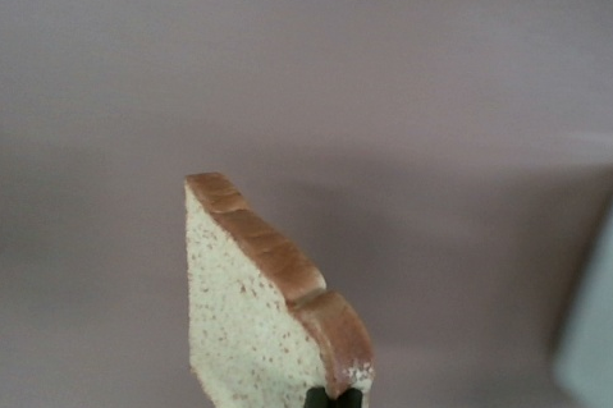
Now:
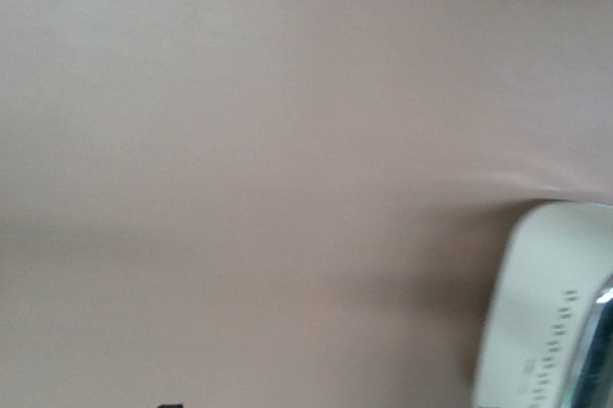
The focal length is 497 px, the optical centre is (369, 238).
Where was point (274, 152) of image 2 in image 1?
[399, 93]
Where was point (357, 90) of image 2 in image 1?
[497, 29]
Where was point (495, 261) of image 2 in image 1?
[595, 223]
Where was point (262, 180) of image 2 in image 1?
[382, 125]
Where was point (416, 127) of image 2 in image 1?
[547, 77]
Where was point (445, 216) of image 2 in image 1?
[558, 175]
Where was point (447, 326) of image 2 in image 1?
[540, 289]
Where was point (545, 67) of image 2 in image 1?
out of view
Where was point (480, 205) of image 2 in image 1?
[592, 165]
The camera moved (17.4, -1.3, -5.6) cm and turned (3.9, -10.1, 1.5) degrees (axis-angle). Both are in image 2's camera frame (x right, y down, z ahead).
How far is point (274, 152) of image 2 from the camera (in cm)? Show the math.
Match in image 1: (399, 93)
Lens distortion: small
With the camera's turn undone = (399, 93) rotated by (-3.9, 10.1, -1.5) degrees = (484, 124)
Disparity in x = 484 − 274 = 210 px
Pixels from centre = 484 − 369 = 115 px
Depth = (focal length × move right − pixels from centre × move ahead) ÷ disparity = (497 × 17.4 − 115 × (-5.6)) ÷ 210 = (8647.8 − (-644)) ÷ 210 = 9291.8 ÷ 210 = 44.2 cm
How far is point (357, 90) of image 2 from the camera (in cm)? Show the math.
Match in image 1: (497, 29)
Lens distortion: small
With the camera's turn undone = (497, 29) rotated by (-3.9, 10.1, -1.5) degrees = (586, 52)
Disparity in x = 586 − 357 = 229 px
Pixels from centre = 586 − 369 = 217 px
Depth = (focal length × move right − pixels from centre × move ahead) ÷ disparity = (497 × 17.4 − 217 × (-5.6)) ÷ 229 = (8647.8 − (-1215.2)) ÷ 229 = 9863 ÷ 229 = 43.1 cm
